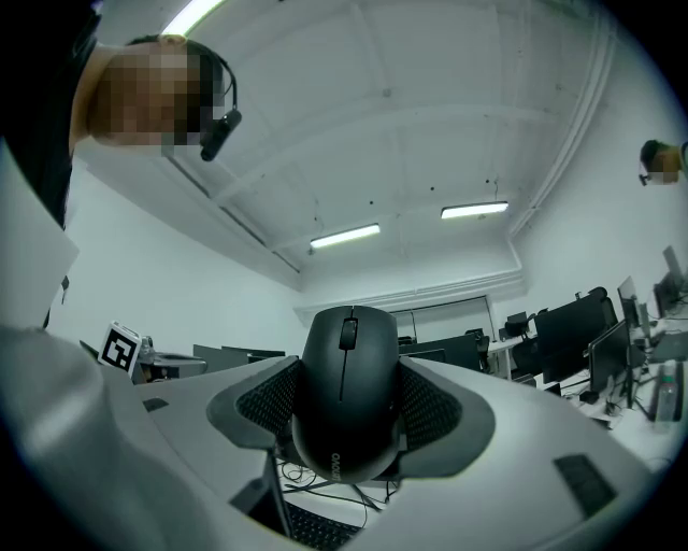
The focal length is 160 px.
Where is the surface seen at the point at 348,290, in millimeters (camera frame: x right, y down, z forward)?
(-5, 331, 3791)

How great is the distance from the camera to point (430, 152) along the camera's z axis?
1817 millimetres

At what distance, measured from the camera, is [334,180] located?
224.7cm

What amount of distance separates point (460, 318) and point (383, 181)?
3.244 m

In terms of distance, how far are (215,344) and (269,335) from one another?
1.049 metres

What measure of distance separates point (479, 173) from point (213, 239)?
14.483 ft

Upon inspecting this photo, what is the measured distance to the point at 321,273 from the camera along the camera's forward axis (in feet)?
13.531

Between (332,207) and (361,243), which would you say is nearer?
(332,207)

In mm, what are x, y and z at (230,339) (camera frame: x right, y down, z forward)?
(-1710, 918, 1957)

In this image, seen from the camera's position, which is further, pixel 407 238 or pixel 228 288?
pixel 407 238

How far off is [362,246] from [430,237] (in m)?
1.583

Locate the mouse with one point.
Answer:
(346, 401)

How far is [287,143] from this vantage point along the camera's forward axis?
165.3 centimetres

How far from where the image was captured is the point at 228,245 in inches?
92.08

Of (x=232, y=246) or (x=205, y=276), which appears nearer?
(x=205, y=276)

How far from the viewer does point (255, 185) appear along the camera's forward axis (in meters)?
2.173

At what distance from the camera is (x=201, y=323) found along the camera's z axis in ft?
5.315

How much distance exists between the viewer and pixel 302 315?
3.847 m
